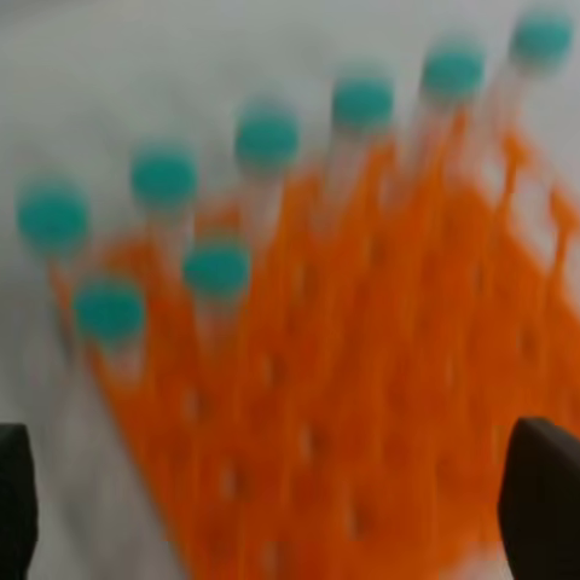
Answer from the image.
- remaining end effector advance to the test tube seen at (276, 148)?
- 24.0 cm.
